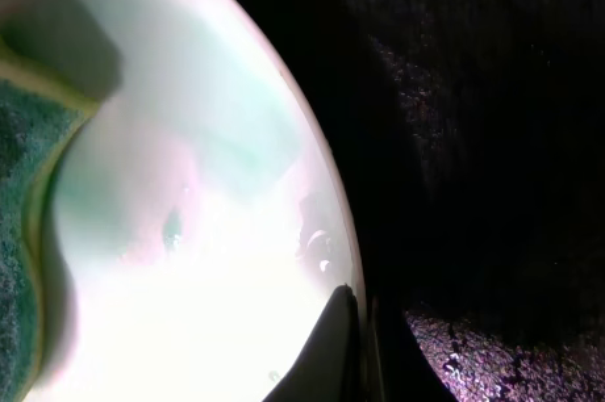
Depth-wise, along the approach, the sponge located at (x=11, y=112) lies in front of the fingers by 38 mm.
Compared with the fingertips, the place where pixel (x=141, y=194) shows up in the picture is higher.
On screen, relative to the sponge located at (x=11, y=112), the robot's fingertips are lower.
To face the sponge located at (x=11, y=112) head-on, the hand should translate 93 mm to the left and 36 mm up.
